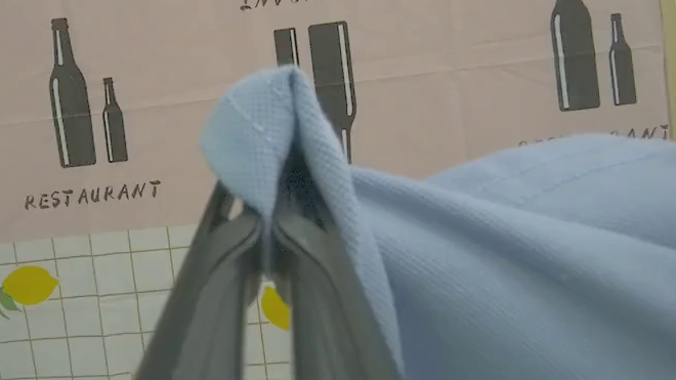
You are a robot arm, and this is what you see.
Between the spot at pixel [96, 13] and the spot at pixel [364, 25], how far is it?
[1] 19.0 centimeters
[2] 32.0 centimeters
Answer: [2]
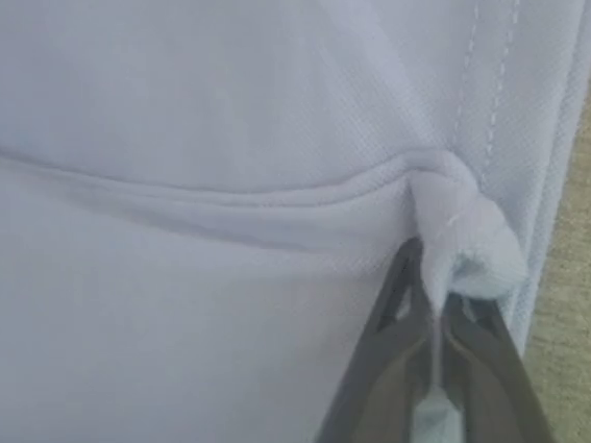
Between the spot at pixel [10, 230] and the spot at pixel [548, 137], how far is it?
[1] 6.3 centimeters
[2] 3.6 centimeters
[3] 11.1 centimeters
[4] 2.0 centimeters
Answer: [3]
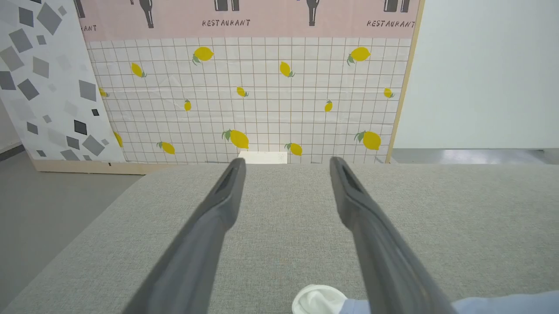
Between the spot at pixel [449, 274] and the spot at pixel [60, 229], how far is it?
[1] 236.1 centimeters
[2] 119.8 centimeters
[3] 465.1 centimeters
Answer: [2]
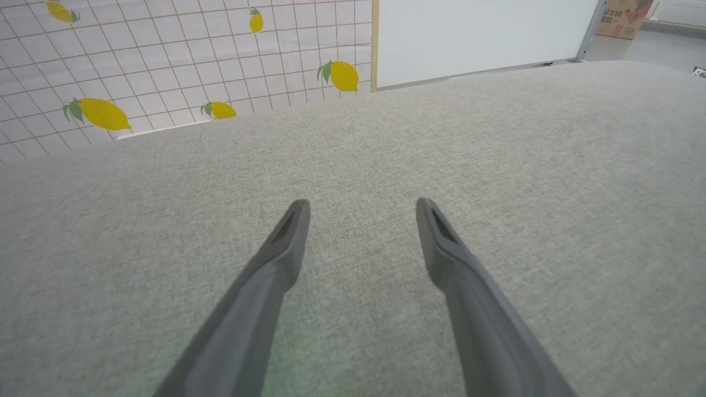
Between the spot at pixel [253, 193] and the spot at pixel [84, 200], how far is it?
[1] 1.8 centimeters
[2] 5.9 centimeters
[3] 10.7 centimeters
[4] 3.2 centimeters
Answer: [3]
